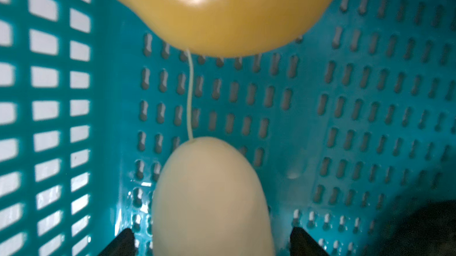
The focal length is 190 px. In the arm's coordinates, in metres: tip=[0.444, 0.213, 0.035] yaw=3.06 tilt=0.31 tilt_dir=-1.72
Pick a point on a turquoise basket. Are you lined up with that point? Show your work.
Turquoise basket: pixel (111, 86)
Spot straight below the gripper: (209, 217)
Error right in the image ≈ -0.048 m
Error up in the image ≈ 0.069 m
Image right, in the arm's axes = (cos(yaw), sin(yaw)) = (cos(3.06), sin(3.06)) = (-0.997, 0.082)
Image up, in the arm's axes = (-sin(yaw), cos(yaw)) = (-0.082, -0.997)
Move = error right × image right + error up × image up = -0.048 × (-0.997, 0.082) + 0.069 × (-0.082, -0.997) = (0.042, -0.073) m
Goal = tip + move = (0.444, 0.213) + (0.042, -0.073) = (0.486, 0.140) m
Distance to move = √(0.042² + (-0.073)²) = 0.084 m
Lined up (within 0.02 m)? 0.084 ≥ 0.02, so no
